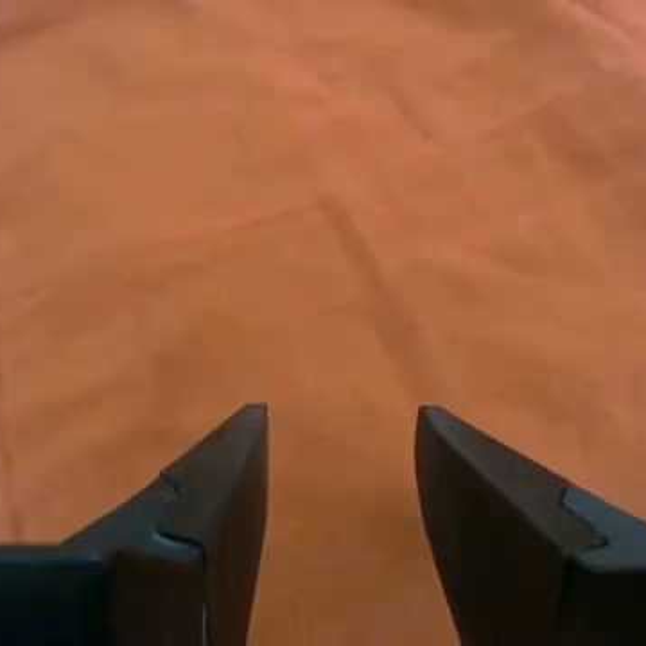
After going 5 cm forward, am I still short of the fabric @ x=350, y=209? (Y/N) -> Y.
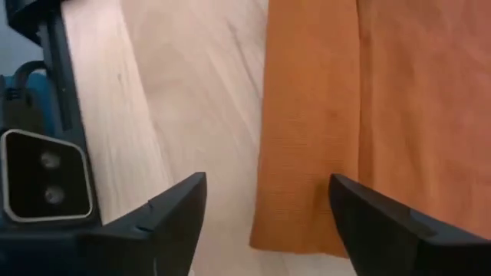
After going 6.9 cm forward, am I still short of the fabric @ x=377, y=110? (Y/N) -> N.
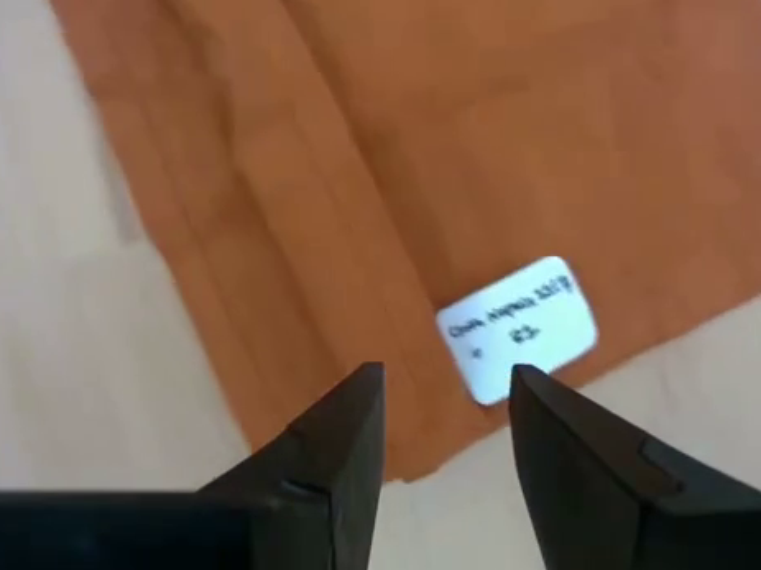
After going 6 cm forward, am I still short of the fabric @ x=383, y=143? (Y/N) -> Y.
